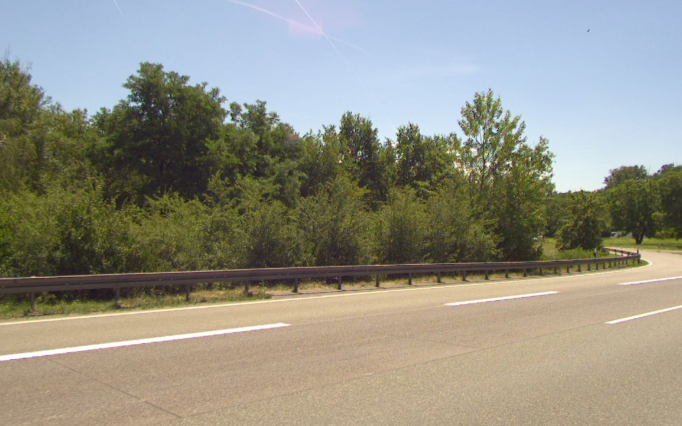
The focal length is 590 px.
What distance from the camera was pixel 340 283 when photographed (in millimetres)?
19391

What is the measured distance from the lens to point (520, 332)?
9.87 meters

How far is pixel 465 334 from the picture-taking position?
967 centimetres

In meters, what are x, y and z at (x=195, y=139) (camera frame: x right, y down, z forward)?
(-9.28, -4.55, 36.99)

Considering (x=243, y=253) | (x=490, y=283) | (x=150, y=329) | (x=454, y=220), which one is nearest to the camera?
(x=150, y=329)

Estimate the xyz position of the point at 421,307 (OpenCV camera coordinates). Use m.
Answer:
(1.81, 2.07, 13.48)

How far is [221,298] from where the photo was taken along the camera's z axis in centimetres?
1482

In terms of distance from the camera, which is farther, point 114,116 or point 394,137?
point 394,137

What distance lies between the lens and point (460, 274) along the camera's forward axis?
2594 centimetres

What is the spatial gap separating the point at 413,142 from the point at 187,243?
48449 mm

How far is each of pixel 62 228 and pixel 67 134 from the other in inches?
1267

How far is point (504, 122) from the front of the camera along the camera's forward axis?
34.7 m

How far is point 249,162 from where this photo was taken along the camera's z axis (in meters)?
36.6

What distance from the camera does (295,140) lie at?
4264cm

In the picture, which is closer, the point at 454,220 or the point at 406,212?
the point at 406,212

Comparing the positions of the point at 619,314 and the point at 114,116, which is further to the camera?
the point at 114,116

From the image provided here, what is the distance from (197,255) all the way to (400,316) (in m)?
7.64

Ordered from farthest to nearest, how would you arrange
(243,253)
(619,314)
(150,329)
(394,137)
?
1. (394,137)
2. (243,253)
3. (619,314)
4. (150,329)

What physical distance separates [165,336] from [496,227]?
2509 centimetres

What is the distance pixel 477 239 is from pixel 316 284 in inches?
500

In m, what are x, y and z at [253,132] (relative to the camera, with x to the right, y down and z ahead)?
(-5.55, -4.87, 36.68)

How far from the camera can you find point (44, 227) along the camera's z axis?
13716 millimetres

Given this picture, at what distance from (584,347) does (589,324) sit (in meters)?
2.62
